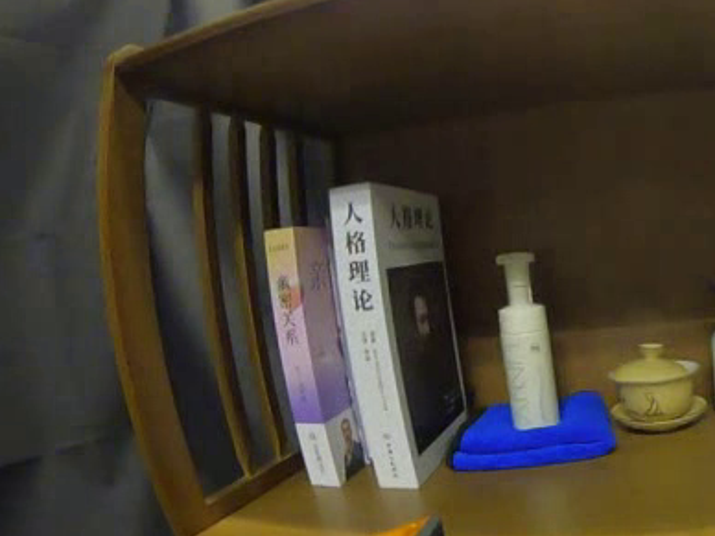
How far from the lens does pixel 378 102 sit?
21.96 inches

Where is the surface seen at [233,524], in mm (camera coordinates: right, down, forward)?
(-113, 214, 422)

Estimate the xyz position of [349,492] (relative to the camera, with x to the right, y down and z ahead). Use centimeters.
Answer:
(-1.9, 20.3, 46.1)

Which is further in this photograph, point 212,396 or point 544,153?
point 212,396

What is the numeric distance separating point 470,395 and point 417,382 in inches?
5.51

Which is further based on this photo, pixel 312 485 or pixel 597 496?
pixel 312 485

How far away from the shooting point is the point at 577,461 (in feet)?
1.416

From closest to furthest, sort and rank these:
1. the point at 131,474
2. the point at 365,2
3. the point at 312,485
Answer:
the point at 365,2
the point at 312,485
the point at 131,474

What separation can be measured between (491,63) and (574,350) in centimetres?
34.0

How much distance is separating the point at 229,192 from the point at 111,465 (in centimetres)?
59.0

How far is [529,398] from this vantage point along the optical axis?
0.507m

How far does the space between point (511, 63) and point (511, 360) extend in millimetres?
296

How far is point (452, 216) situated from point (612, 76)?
0.790ft

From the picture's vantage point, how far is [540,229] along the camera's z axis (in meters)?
0.602

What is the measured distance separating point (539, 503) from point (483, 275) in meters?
0.312

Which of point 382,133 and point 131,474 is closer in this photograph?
point 382,133

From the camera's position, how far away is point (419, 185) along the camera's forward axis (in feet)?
2.172

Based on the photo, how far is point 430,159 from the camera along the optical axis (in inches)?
25.86

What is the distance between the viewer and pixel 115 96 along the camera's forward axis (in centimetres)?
39.8

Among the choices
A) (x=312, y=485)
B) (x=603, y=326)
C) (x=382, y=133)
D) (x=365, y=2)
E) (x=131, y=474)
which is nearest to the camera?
(x=365, y=2)

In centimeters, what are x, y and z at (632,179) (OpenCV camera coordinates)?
(27.2, -10.6, 55.7)

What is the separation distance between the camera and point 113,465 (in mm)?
848

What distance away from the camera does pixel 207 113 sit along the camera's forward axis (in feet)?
1.639
